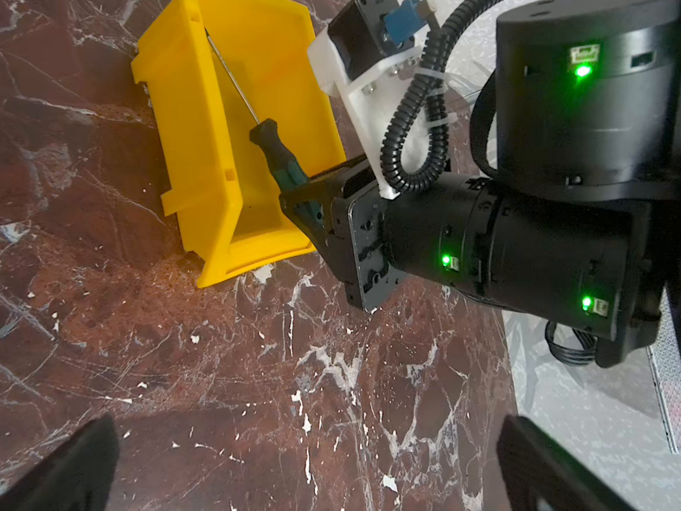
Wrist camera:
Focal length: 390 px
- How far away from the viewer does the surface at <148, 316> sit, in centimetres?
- Around 24.8 cm
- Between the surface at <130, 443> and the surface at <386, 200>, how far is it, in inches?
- Around 7.8 in
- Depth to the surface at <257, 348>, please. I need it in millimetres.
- Around 314 mm
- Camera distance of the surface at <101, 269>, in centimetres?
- Around 22.8 cm
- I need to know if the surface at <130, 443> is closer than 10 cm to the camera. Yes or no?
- No
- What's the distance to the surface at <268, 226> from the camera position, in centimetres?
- Around 33.4 cm
